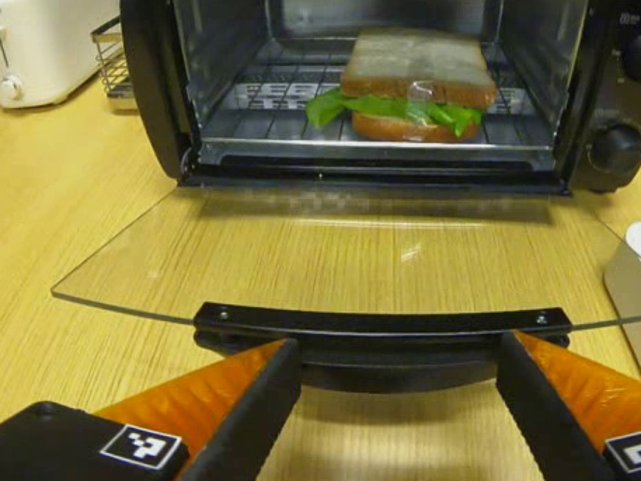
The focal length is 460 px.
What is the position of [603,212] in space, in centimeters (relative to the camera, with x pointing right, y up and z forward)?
(19.3, 1.5, 26.4)

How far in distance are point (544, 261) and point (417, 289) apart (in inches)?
3.19

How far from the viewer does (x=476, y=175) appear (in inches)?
10.43

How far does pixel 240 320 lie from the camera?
0.160m

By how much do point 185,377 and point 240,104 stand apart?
25.3 centimetres

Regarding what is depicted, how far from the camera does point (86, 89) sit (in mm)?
468

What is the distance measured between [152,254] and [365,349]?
180 millimetres

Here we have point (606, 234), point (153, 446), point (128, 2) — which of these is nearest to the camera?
point (153, 446)

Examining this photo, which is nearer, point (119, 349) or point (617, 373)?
point (617, 373)

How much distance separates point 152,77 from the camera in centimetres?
23.9

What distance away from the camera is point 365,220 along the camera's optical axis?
0.286 metres

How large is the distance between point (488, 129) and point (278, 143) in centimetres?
13.6

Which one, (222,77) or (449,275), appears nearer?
(449,275)

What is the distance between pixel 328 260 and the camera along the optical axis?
26.6 centimetres

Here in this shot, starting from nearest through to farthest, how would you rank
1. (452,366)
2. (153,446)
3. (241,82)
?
(153,446) → (452,366) → (241,82)

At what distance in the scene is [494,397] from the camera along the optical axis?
0.633ft

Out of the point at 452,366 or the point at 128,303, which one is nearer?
the point at 452,366

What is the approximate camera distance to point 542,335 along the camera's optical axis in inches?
5.64

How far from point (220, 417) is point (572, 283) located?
0.688ft

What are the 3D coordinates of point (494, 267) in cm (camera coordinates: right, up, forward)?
(10.0, -2.0, 24.7)

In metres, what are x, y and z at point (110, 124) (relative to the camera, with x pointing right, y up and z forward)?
(-0.217, 0.119, 0.404)

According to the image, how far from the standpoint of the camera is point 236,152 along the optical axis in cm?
29.1

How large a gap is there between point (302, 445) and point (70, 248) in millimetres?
213
